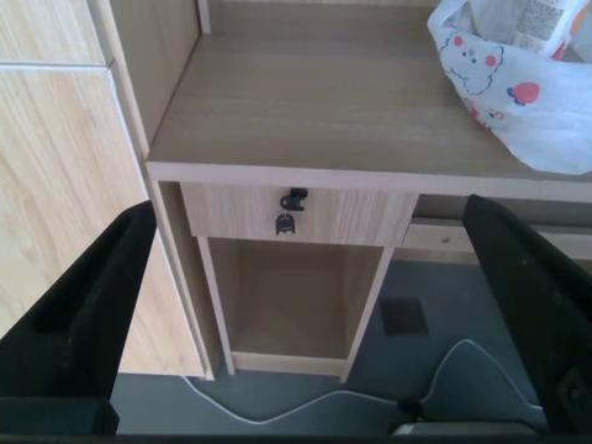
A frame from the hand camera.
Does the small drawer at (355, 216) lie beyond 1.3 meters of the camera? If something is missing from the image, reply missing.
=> No.
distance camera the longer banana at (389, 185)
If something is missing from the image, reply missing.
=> missing
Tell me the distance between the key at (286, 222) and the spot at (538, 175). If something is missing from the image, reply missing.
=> 0.289 meters.
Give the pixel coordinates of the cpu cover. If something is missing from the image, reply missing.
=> missing
